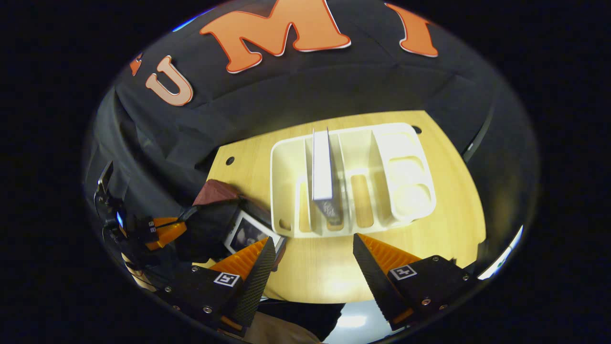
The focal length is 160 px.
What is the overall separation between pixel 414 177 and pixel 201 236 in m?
0.514

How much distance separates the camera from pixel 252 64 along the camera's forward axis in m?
0.310

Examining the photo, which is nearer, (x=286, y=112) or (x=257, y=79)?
(x=257, y=79)

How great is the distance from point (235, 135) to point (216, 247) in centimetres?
52.7

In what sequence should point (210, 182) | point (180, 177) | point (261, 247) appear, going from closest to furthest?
point (261, 247) < point (210, 182) < point (180, 177)

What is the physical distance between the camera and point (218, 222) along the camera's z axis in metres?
0.331

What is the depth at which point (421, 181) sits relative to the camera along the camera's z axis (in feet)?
0.835

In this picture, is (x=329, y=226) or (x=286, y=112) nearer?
(x=329, y=226)

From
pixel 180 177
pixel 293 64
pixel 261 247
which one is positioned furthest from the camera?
pixel 180 177

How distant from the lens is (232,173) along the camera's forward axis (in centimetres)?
61.9

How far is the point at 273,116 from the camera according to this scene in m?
0.566

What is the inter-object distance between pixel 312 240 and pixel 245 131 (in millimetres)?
558

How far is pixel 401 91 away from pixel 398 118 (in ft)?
0.505

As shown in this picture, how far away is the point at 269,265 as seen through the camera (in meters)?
0.112

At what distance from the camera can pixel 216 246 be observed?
364 mm

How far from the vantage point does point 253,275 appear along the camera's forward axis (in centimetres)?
7.6

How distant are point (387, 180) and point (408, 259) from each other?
0.212 meters

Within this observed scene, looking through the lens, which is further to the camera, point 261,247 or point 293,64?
point 293,64

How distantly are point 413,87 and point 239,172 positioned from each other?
0.807m

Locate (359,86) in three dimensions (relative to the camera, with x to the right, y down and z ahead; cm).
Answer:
(18.0, -34.1, 41.6)

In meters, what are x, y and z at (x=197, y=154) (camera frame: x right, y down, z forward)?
(-0.547, -0.124, 0.629)

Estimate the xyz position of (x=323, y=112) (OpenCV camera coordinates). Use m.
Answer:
(0.071, -0.284, 0.561)

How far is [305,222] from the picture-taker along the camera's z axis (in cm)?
43.0
